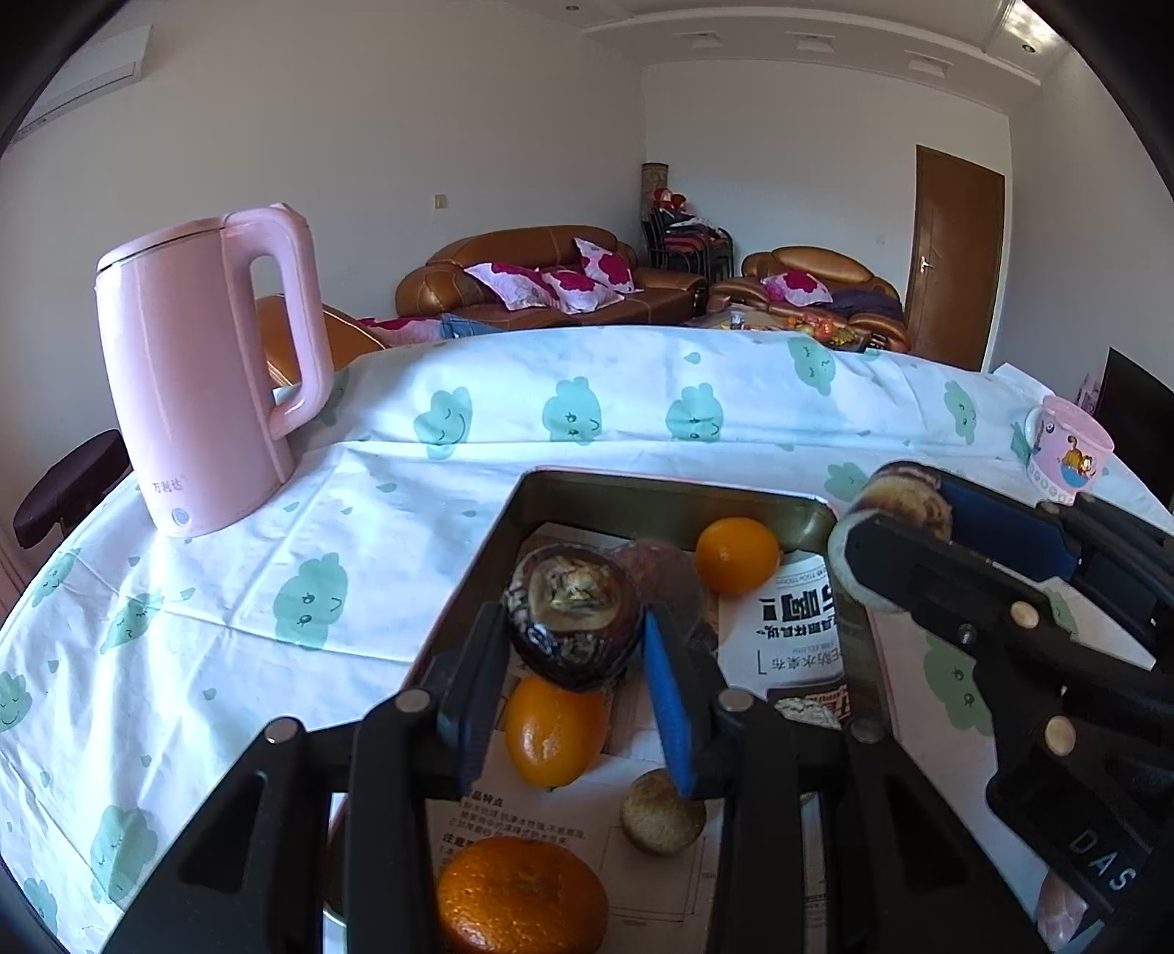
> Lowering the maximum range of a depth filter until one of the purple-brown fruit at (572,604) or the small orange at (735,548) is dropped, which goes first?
the small orange
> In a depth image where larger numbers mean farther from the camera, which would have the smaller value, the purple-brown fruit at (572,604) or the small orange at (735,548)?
the purple-brown fruit
